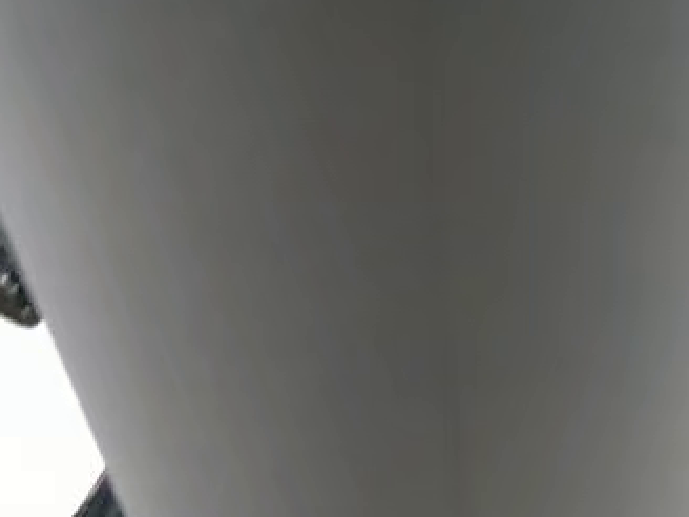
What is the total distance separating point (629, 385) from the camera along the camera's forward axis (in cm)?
4.6

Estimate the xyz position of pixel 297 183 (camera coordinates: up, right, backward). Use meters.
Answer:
(0.004, -0.002, -0.041)

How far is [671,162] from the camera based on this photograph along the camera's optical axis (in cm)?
4.1

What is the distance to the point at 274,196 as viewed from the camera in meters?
0.042

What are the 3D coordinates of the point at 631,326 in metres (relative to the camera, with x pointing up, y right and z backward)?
(-0.004, 0.015, -0.044)

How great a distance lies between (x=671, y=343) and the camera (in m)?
0.046

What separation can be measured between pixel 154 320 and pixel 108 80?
14 millimetres

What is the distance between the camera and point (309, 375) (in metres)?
0.046

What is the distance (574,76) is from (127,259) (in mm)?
26

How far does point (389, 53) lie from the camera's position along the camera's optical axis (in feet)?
0.125

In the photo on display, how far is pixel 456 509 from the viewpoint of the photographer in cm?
5.0

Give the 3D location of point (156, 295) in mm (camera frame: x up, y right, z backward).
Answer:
(-2, -11, -48)

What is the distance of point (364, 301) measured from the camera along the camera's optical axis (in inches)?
1.72

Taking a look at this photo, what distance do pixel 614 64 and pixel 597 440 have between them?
21mm

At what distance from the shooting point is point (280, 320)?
4.5cm
